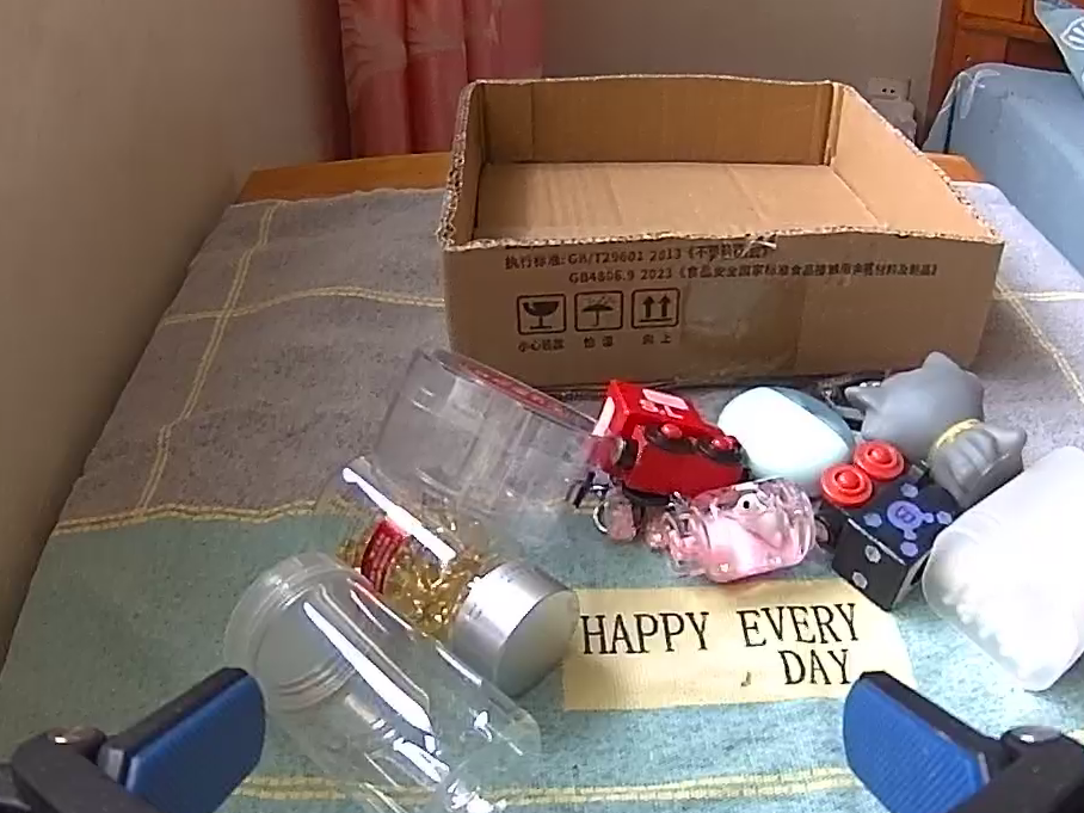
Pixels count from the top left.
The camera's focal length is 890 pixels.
> If sunlight bounced off a mirror at the silver lid and landed on the pink bottle at pixel (x=734, y=533), which way in the frame would the reflected light travel, right or left?
Right.
> Suppose the image is cut down the middle and the two halves trade places. Would the pink bottle at pixel (x=734, y=533) then sit in the left-hand half?
Yes.
> Suppose I mirror this picture across its horizontal axis. Would the mint case at pixel (x=788, y=431) then appear on the left or right?
Right.
> Viewing this photo upside down, on which side of the red toy train does the silver lid appear: right or left?
Right.
